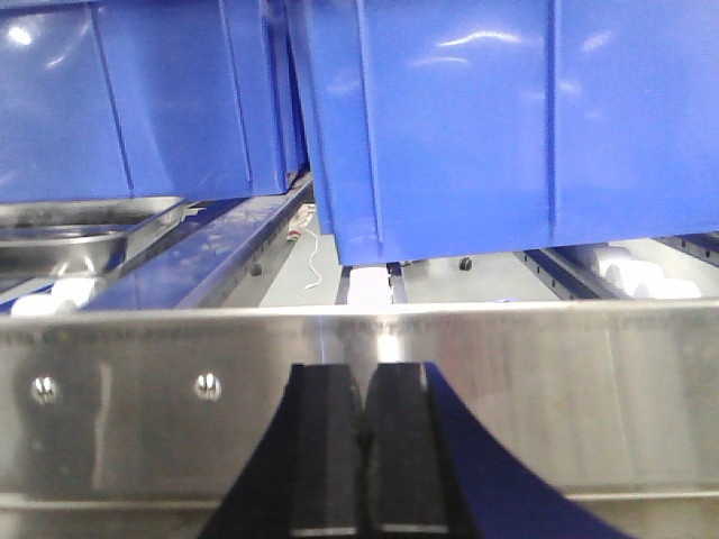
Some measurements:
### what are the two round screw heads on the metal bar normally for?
They're normally used to fasten parts together.

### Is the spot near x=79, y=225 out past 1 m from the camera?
no

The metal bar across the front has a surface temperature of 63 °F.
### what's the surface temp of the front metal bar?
The front metal bar's surface is at 63 °F.

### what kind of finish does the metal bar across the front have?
It has a smooth, shiny finish with soft reflections.

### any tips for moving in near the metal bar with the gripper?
Go slowly and avoid hitting the edge.

